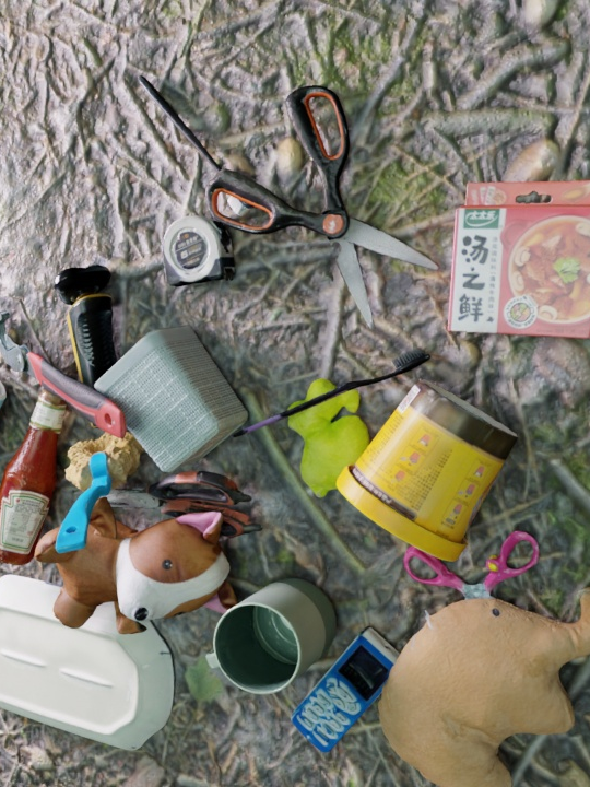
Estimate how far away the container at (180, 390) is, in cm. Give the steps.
Opposite edges: (133, 345), (214, 448)
Actual span parallel to the image plane ≈ 12.6 cm
Span in the image = sqrt((214 - 133)^2 + (448 - 345)^2) = 131 px
Focal length ≈ 1000 px
Distance from the camera = focal length * actual span / span in the image = 1000 * 12.6 / 131 = 96.2 cm
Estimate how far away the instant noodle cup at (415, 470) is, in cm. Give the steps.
Opposite edges: (469, 403), (389, 531)
Actual span parallel to the image plane ≈ 12.6 cm
Span in the image = sqrt((469 - 389)^2 + (531 - 403)^2) = 151 px
Distance from the camera = focal length * actual span / span in the image = 1000 * 12.6 / 151 = 83.4 cm
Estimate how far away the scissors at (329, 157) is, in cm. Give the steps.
Opposite edges: (297, 88), (437, 269)
Actual span parallel to the image plane ≈ 20.6 cm
Span in the image = sqrt((437 - 297)^2 + (269 - 88)^2) = 229 px
Distance from the camera = focal length * actual span / span in the image = 1000 * 20.6 / 229 = 90.0 cm
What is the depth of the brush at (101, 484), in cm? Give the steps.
Opposite edges: (95, 439), (80, 549)
Actual span parallel to the image plane ≈ 10.3 cm
Span in the image = sqrt((95 - 80)^2 + (549 - 439)^2) = 111 px
Distance from the camera = focal length * actual span / span in the image = 1000 * 10.3 / 111 = 92.8 cm
